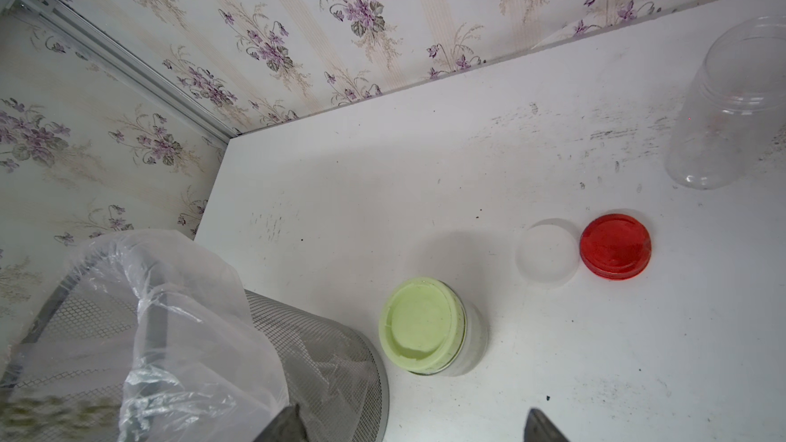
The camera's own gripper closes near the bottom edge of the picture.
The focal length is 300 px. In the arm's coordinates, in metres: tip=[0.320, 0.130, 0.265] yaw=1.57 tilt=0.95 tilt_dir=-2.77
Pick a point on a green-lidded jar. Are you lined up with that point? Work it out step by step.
Green-lidded jar: pixel (422, 323)
Going straight down, the gripper lands at: (523, 402)
Error right in the image ≈ -0.066 m
Error up in the image ≈ 0.062 m
Image right, in the arm's axes = (cos(yaw), sin(yaw)) = (cos(1.57), sin(1.57)) = (0.001, 1.000)
Image up, in the arm's axes = (-sin(yaw), cos(yaw)) = (-1.000, 0.001)
Move = error right × image right + error up × image up = -0.066 × (0.001, 1.000) + 0.062 × (-1.000, 0.001) = (-0.062, -0.066) m
Target = tip + move = (0.320, 0.130) + (-0.062, -0.066) = (0.258, 0.064) m
Distance to move = √((-0.062)² + (-0.066)²) = 0.091 m
Lined up (within 0.02 m)? 0.091 ≥ 0.02, so no
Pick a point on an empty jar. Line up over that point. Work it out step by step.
Empty jar: pixel (748, 94)
Going straight down, the gripper lands at: (523, 402)
Error right in the image ≈ 0.190 m
Error up in the image ≈ 0.190 m
Image right, in the arm's axes = (cos(yaw), sin(yaw)) = (cos(1.57), sin(1.57)) = (0.001, 1.000)
Image up, in the arm's axes = (-sin(yaw), cos(yaw)) = (-1.000, 0.001)
Move = error right × image right + error up × image up = 0.190 × (0.001, 1.000) + 0.190 × (-1.000, 0.001) = (-0.190, 0.190) m
Target = tip + move = (0.320, 0.130) + (-0.190, 0.190) = (0.130, 0.320) m
Distance to move = √((-0.190)² + 0.190²) = 0.269 m
Lined up already (within 0.02 m)? 0.269 ≥ 0.02, so no
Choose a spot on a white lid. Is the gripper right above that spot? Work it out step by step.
White lid: pixel (546, 253)
Going straight down, the gripper lands at: (523, 402)
Error right in the image ≈ 0.045 m
Error up in the image ≈ 0.145 m
Image right, in the arm's axes = (cos(yaw), sin(yaw)) = (cos(1.57), sin(1.57)) = (0.001, 1.000)
Image up, in the arm's axes = (-sin(yaw), cos(yaw)) = (-1.000, 0.001)
Move = error right × image right + error up × image up = 0.045 × (0.001, 1.000) + 0.145 × (-1.000, 0.001) = (-0.145, 0.045) m
Target = tip + move = (0.320, 0.130) + (-0.145, 0.045) = (0.175, 0.175) m
Distance to move = √((-0.145)² + 0.045²) = 0.152 m
Lined up (within 0.02 m)? 0.152 ≥ 0.02, so no
